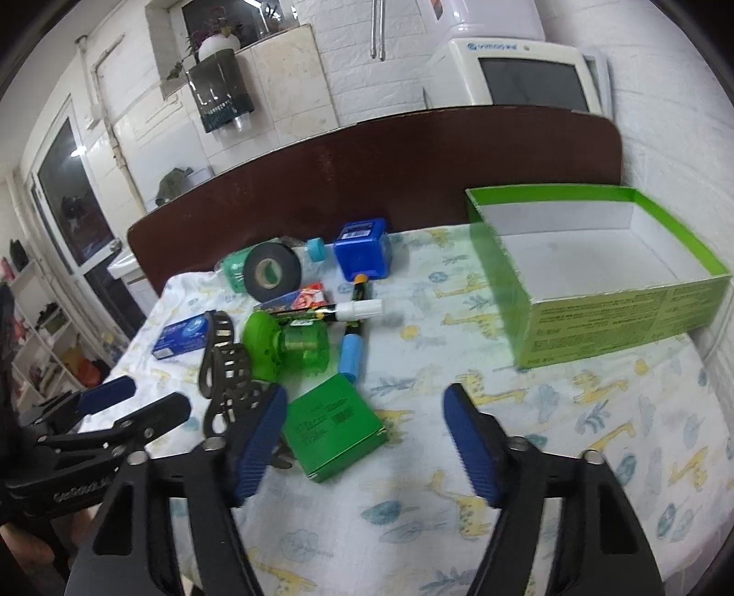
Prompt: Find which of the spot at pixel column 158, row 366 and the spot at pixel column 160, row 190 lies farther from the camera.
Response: The spot at pixel column 160, row 190

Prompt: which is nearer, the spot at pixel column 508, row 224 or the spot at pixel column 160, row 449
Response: The spot at pixel column 160, row 449

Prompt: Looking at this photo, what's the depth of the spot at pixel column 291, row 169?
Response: 31.3cm

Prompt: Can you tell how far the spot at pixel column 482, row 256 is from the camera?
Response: 28.2cm

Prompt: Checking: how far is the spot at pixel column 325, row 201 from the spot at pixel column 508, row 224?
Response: 23.5cm

